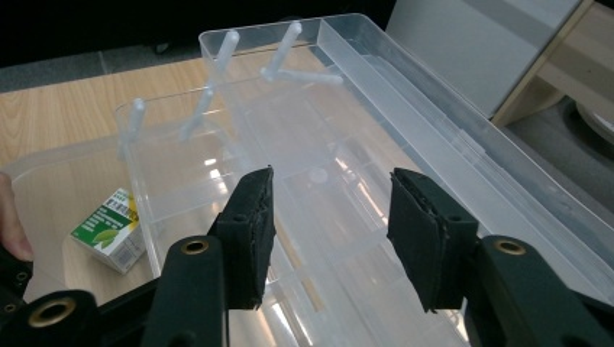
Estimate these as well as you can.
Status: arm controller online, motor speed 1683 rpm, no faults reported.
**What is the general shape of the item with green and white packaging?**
A rectangular box

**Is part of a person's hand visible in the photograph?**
Yes, it is.

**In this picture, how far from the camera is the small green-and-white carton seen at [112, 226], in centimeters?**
28.6

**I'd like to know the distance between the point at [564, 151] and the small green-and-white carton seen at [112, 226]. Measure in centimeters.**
166.0

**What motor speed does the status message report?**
The reported motor speed is 1683 rpm.

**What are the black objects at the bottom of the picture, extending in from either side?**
Gripper fingers

